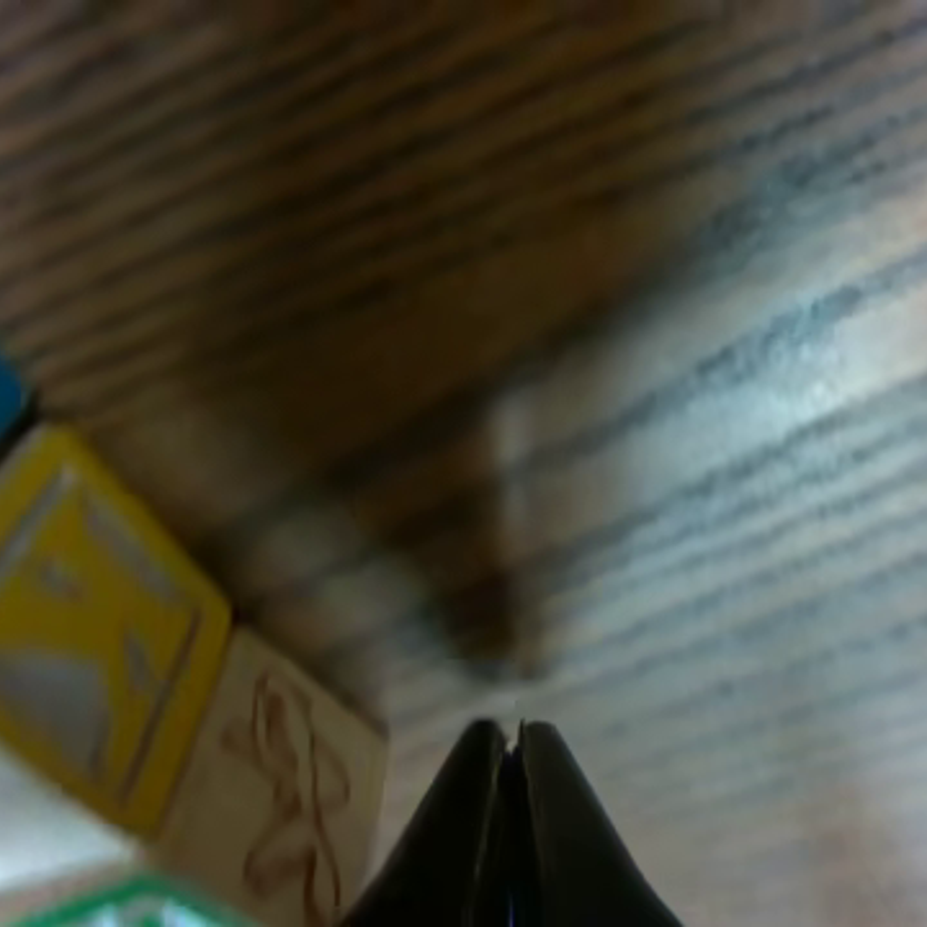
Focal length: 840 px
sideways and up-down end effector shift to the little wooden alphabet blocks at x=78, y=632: left by 4 cm, then up by 3 cm
